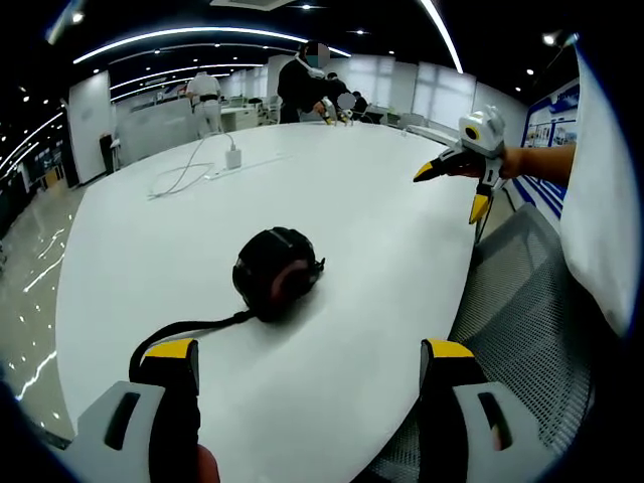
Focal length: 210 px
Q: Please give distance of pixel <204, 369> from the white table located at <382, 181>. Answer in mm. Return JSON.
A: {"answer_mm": 568}
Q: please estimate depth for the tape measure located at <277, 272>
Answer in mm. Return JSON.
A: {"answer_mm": 179}
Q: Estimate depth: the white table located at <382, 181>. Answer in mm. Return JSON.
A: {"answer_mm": 549}
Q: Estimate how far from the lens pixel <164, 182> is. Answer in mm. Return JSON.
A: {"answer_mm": 475}
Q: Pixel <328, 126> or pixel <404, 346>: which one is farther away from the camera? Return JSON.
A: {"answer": "pixel <328, 126>"}
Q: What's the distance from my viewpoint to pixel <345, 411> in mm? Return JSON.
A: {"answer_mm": 149}
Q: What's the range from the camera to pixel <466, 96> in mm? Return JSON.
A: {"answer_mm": 3106}
